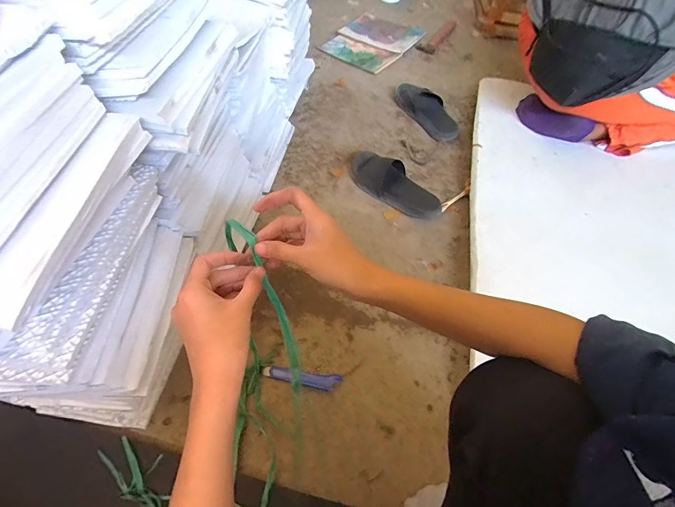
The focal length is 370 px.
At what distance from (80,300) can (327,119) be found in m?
0.891

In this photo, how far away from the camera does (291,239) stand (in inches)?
14.73

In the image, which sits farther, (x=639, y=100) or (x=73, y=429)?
(x=639, y=100)

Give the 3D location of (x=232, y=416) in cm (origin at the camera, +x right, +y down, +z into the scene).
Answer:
(-7.6, 11.8, 26.9)

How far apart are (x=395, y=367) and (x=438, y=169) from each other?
57.6 centimetres

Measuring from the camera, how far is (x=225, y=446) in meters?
0.259

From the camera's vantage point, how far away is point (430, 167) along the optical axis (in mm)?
1028

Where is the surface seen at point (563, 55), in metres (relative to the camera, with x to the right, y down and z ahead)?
(0.507, -0.442, 0.833)

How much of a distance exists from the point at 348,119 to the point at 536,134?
53.3cm

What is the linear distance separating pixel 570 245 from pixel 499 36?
39.32 inches

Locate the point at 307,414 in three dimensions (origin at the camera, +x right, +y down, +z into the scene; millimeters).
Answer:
(-51, 279, 645)

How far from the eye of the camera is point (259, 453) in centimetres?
60.7

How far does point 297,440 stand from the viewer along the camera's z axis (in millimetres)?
619

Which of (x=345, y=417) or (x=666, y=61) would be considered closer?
(x=345, y=417)

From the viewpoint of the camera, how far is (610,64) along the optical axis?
765 millimetres

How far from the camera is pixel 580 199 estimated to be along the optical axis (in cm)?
91.3

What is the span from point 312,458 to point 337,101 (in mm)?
1009

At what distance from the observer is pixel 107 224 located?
1.529 feet

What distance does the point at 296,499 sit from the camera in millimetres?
565

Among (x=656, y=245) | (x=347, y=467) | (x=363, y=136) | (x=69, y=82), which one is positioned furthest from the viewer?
(x=363, y=136)

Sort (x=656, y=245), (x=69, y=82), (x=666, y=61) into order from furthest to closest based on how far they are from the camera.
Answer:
(x=656, y=245)
(x=666, y=61)
(x=69, y=82)

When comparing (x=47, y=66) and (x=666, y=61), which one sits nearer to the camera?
(x=47, y=66)

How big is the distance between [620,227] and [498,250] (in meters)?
0.278
